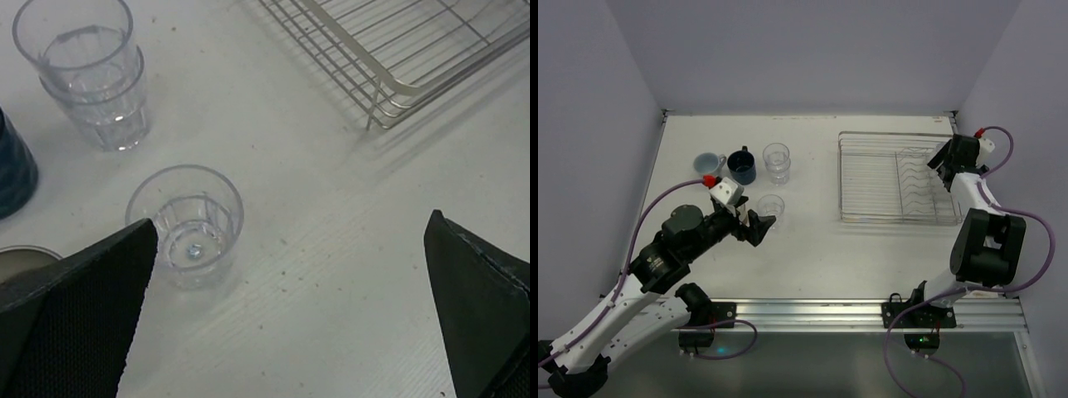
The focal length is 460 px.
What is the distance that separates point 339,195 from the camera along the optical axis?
1.462 ft

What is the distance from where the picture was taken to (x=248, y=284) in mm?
407

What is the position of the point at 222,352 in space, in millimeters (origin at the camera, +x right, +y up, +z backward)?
(-34, -124, -383)

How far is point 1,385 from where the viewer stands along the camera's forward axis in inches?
3.30

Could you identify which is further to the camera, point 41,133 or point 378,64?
point 41,133

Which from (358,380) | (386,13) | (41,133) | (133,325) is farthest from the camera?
(386,13)

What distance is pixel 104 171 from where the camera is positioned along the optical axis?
448mm

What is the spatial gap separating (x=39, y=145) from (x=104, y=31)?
13.7cm

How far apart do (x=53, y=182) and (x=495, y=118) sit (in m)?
0.469

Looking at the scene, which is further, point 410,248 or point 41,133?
point 41,133

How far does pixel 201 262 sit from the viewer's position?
0.415m

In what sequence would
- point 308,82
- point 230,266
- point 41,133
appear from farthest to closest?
point 308,82, point 41,133, point 230,266

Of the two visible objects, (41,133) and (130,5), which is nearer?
(41,133)

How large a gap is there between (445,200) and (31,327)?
1.389 feet

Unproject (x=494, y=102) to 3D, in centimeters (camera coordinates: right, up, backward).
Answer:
(26.9, 11.2, -50.2)

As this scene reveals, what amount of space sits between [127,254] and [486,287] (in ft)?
0.305

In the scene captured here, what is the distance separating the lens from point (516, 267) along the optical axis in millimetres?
97

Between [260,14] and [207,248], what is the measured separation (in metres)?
0.300

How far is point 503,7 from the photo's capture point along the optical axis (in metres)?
0.569

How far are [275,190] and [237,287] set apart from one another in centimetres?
10.0

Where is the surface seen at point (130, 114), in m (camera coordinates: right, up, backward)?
(-0.119, 0.075, -0.414)

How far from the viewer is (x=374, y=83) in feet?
1.634

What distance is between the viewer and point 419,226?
1.424 ft
